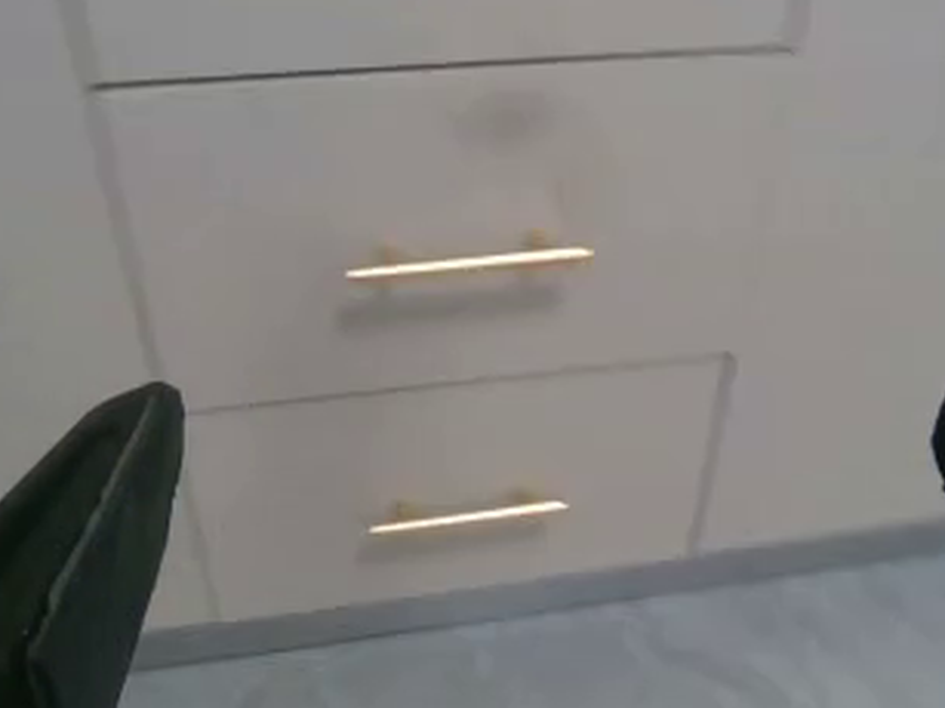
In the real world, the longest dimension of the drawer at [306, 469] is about 420 millimeters.
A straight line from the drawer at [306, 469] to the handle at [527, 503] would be 196 millimeters long.
